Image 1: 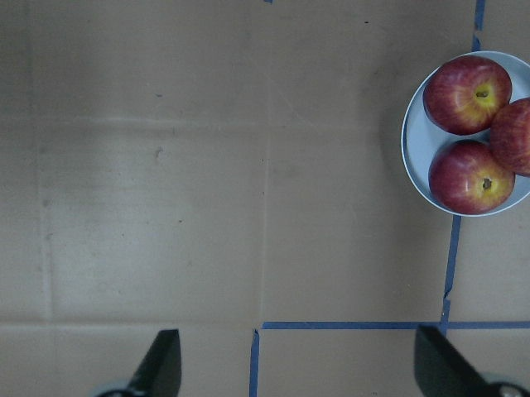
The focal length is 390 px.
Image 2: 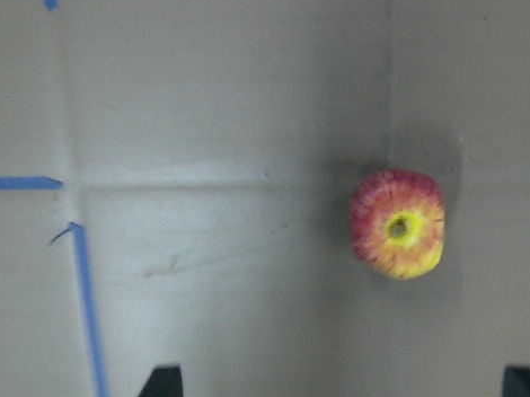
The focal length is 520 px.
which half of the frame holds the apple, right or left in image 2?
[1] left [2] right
2
